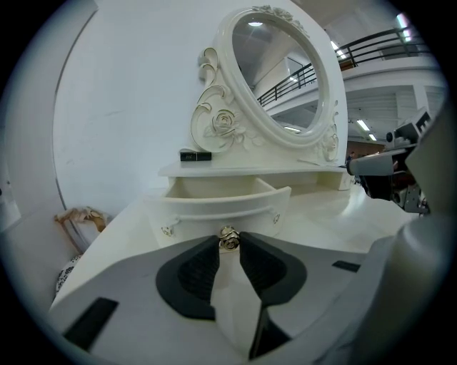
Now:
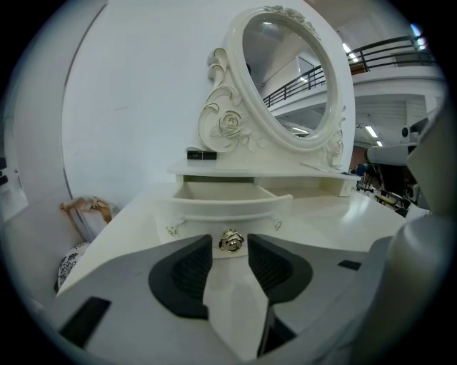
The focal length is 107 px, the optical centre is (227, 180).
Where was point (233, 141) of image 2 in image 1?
[227, 140]
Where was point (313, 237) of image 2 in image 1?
[317, 233]
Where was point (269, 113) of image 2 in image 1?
[263, 110]
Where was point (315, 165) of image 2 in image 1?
[312, 160]
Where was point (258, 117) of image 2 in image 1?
[252, 115]
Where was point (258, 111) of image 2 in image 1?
[252, 109]
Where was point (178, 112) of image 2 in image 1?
[170, 114]
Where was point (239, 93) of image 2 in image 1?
[231, 91]
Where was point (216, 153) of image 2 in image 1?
[210, 154]
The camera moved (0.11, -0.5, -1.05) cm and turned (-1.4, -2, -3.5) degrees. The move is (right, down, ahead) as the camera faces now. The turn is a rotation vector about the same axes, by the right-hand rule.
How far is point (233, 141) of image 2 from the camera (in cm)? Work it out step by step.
Same point in image 1: (227, 140)
Lens distortion: small
Corrected for the turn = (227, 140) rotated by (1.4, 2, 3.5) degrees = (233, 137)
Shift in y = 137 - 141 = -4 px, too small to triangulate
Estimated depth ≈ 27.9 cm
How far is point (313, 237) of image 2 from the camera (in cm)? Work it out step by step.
Same point in image 1: (317, 233)
Lens distortion: too large to triangulate
Estimated depth ≈ 15.7 cm
